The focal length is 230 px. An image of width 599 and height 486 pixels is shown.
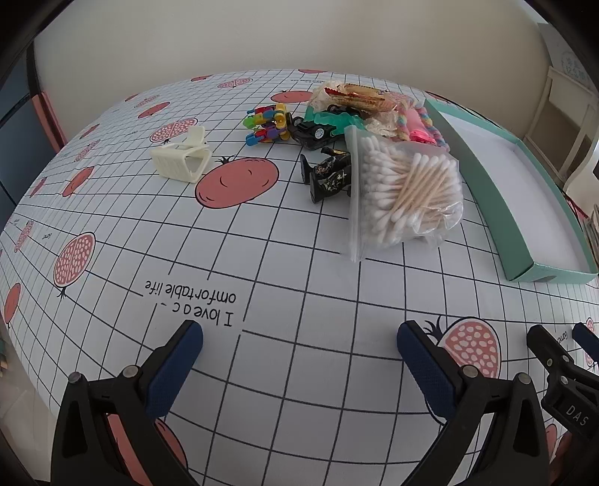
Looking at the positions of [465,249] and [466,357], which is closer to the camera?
[466,357]

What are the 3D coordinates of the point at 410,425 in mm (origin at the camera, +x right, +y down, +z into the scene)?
(58, 87, 84)

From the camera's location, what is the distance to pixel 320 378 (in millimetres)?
101

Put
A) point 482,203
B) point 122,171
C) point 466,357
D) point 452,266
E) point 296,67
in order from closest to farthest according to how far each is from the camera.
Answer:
point 466,357, point 452,266, point 482,203, point 122,171, point 296,67

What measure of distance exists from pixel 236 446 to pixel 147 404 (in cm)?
5.7

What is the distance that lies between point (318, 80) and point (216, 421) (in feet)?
1.65

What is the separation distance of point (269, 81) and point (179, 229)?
0.38 m

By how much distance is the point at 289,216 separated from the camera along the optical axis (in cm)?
15.5

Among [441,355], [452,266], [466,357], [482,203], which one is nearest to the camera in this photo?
[441,355]

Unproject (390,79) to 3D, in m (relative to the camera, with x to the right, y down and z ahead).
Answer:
(0.233, -0.453, 0.418)

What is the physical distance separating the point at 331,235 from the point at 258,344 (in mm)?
80

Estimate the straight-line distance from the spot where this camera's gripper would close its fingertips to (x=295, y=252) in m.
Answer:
0.04

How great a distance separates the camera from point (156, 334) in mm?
110

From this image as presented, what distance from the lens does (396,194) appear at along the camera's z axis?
12.1 centimetres

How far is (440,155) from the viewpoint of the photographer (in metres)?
0.12

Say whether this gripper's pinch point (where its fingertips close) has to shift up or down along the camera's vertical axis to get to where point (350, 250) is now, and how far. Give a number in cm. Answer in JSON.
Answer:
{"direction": "up", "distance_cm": 3.9}

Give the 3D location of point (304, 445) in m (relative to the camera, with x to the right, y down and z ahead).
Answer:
(0.003, 0.090, 0.082)

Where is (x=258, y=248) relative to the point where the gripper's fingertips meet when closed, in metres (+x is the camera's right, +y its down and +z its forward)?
(-0.025, -0.040, 0.010)

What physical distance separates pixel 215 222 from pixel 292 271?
0.07 m

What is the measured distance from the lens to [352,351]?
108mm

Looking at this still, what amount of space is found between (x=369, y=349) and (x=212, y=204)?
0.476ft

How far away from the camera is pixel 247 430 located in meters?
0.09

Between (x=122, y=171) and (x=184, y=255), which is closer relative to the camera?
(x=184, y=255)

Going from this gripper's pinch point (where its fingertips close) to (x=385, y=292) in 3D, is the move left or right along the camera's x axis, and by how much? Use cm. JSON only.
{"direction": "right", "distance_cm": 5.0}

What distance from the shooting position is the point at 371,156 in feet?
0.42

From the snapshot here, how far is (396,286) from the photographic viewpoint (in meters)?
0.13

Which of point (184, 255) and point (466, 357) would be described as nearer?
point (466, 357)
